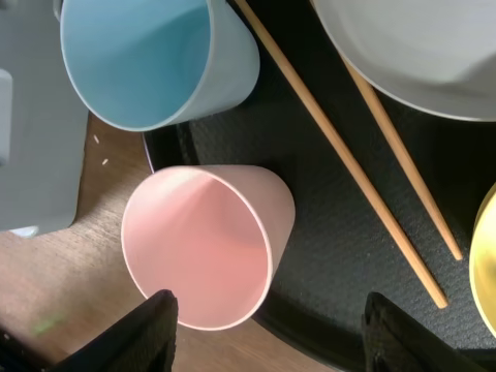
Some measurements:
Input: To shift a digital zoom from framing the blue cup at pixel (x=161, y=55) to framing the thin wooden chopstick at pixel (x=276, y=53), which horizontal direction must the view pan in the image, left or right?
Output: right
Input: After a horizontal flip of the picture, would the blue cup at pixel (x=161, y=55) sit further to the right or left than the thin wooden chopstick at pixel (x=276, y=53)?
Output: right
